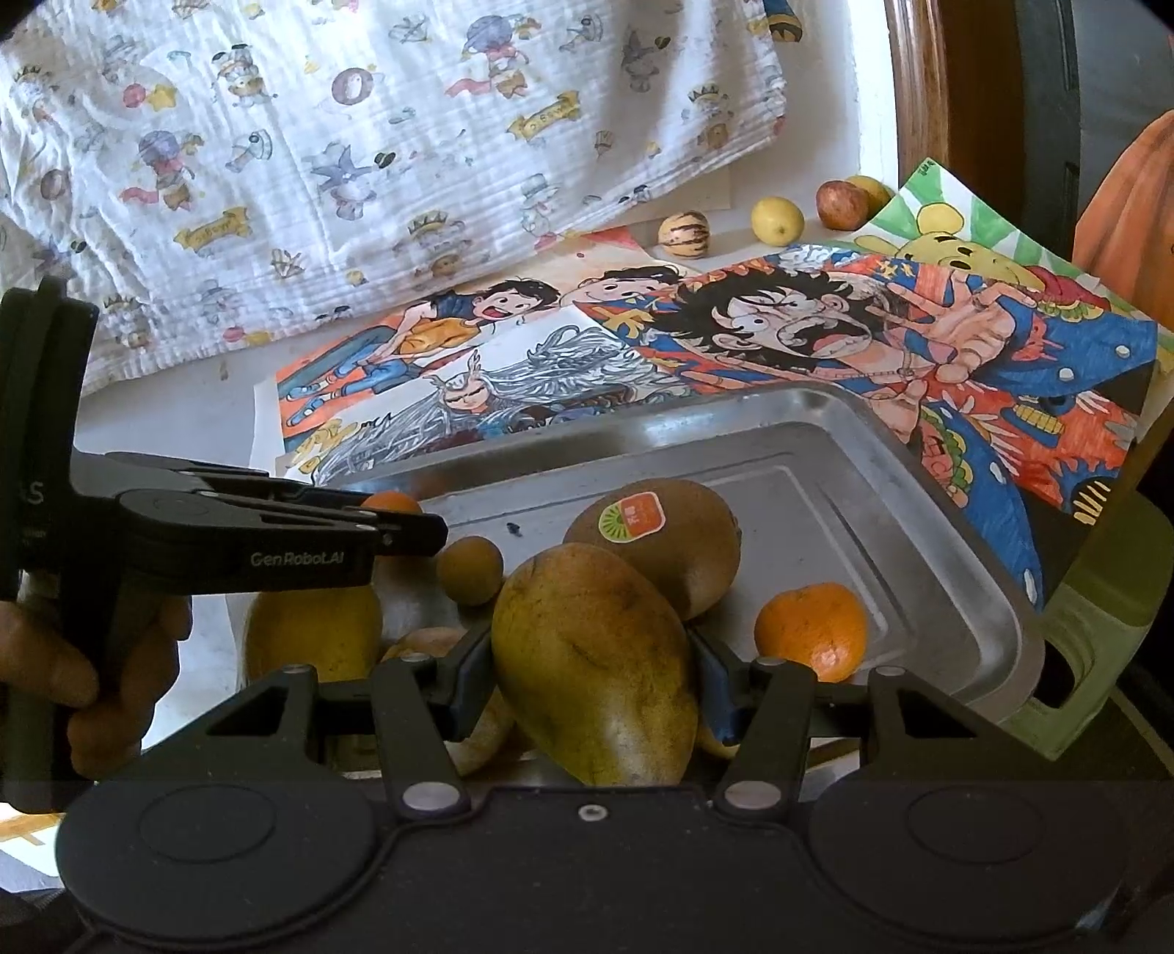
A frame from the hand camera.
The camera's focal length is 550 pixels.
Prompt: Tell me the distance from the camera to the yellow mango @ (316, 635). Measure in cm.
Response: 17.2

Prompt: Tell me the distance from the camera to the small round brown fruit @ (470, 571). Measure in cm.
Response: 21.3

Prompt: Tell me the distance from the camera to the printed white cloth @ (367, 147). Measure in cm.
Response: 36.2

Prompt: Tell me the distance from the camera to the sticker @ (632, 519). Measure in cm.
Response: 17.5

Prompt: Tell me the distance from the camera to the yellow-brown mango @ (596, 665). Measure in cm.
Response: 11.1

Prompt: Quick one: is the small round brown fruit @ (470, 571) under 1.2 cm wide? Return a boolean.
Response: false

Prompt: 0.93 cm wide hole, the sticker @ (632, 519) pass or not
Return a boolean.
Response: false

